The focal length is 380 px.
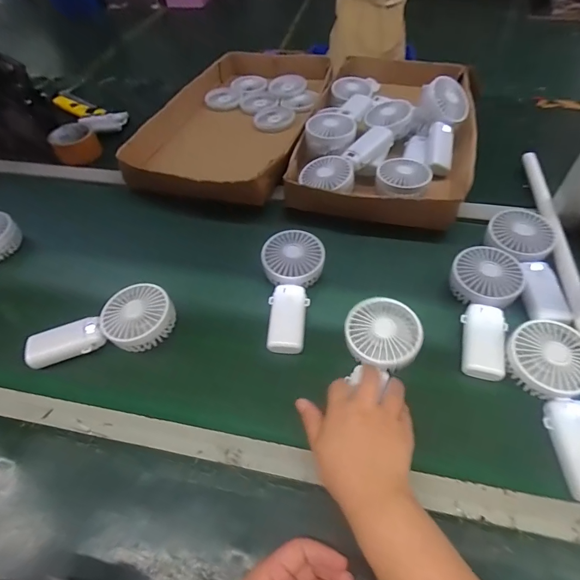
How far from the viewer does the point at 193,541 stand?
34.8cm

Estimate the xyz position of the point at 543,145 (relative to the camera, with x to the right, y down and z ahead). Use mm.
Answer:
(484, -275, 716)

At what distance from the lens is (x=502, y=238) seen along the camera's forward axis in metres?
0.53

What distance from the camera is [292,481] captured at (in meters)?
0.38

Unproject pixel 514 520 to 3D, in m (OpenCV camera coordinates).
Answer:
(0.210, 0.215, 0.351)

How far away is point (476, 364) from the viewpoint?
17.16 inches

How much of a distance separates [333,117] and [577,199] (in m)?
0.40

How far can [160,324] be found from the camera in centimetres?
46.7

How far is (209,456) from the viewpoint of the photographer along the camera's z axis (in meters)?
0.40

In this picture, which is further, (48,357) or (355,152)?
(355,152)

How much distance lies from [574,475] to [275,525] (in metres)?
0.29

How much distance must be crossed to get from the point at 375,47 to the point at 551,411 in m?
1.67

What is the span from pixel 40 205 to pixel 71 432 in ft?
1.51

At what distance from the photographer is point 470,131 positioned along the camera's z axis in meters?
0.68

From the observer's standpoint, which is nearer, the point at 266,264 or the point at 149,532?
the point at 149,532

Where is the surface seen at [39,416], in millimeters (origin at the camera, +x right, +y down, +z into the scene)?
(-282, 143, 423)

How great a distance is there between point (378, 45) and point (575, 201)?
1.38 metres

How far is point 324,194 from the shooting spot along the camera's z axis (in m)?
0.59

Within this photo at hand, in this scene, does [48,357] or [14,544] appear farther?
[48,357]

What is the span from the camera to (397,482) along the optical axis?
31.2cm

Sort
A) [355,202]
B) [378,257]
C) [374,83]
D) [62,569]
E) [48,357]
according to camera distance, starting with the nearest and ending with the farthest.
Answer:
[62,569], [48,357], [355,202], [378,257], [374,83]

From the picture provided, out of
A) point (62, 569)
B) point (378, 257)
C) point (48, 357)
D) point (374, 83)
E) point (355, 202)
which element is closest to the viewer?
point (62, 569)

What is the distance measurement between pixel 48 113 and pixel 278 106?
47.2 cm
